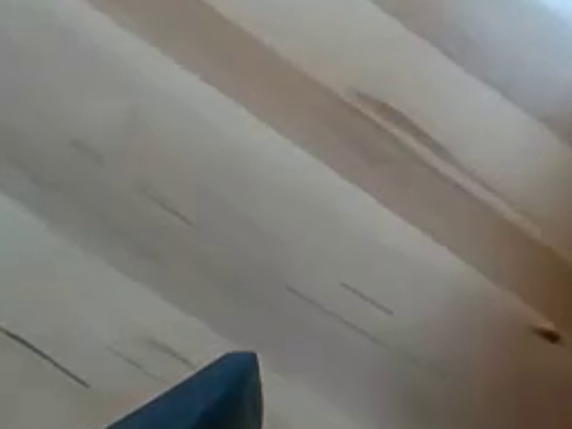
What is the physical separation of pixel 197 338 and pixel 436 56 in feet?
0.29

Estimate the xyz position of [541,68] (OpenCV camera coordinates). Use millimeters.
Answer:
(65, -37, 180)

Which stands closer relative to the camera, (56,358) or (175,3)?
(56,358)

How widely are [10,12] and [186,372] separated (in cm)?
8.0

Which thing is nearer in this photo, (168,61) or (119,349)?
(119,349)

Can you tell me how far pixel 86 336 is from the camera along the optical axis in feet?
0.45

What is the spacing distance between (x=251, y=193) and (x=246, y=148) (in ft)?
0.03

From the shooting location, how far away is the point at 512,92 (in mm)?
176

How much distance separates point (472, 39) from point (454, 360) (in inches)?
3.18

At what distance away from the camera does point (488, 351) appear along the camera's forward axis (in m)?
0.15

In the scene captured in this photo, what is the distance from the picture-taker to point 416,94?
6.68 inches

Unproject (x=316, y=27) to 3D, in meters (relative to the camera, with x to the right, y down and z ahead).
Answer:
(0.008, -0.043, 0.170)

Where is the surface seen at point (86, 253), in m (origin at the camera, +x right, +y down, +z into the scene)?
(-0.037, 0.008, 0.142)

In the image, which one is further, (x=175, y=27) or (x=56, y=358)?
(x=175, y=27)

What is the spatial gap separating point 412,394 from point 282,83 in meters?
0.07

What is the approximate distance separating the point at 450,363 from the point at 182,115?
7.6 cm

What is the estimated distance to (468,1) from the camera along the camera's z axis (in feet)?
0.60

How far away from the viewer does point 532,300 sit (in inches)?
6.20

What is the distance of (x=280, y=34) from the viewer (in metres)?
0.17

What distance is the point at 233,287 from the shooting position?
14.6cm

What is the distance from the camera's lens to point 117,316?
13.9 cm
